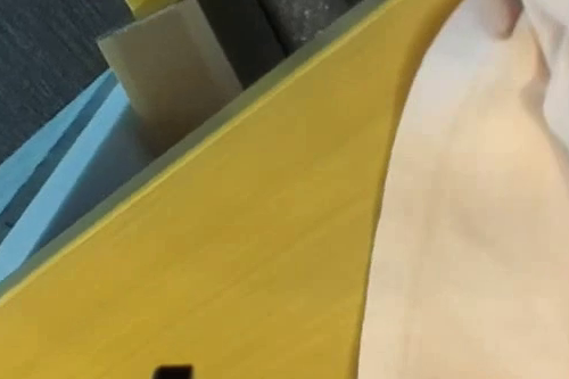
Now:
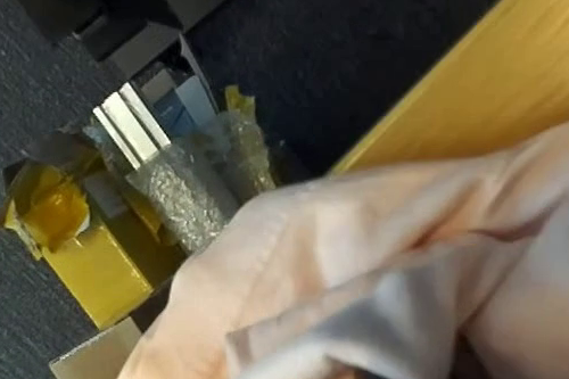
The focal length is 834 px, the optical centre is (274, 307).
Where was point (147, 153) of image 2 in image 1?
out of view
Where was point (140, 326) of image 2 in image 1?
[203, 7]
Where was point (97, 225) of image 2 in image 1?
out of view
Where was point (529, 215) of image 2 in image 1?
out of view
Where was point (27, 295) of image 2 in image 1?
out of view
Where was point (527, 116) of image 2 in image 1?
out of view
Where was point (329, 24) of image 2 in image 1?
out of view
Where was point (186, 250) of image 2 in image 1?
out of view
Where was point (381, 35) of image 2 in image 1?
out of view
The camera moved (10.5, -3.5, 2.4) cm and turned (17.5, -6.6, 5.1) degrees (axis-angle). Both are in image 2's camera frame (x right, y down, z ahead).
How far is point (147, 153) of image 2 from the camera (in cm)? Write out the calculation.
Same point in image 1: out of view, so can't triangulate
Depth by eye ≈ 69.1 cm
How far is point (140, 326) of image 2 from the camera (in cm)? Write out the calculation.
Same point in image 1: (203, 7)
Lens distortion: small
With the camera's turn undone = (203, 7) rotated by (-17.5, 6.6, -5.1) degrees = (287, 277)
Parallax in x = 287 - 140 = 147 px
Pixels from centre = 287 - 274 = 13 px
Depth = (focal length · move right - pixels from centre · move ahead) / parallax = (834 · 10.5 - 13 · 2.4) / 147 = (8757 - 31.2) / 147 = 8725.8 / 147 = 59.4 cm
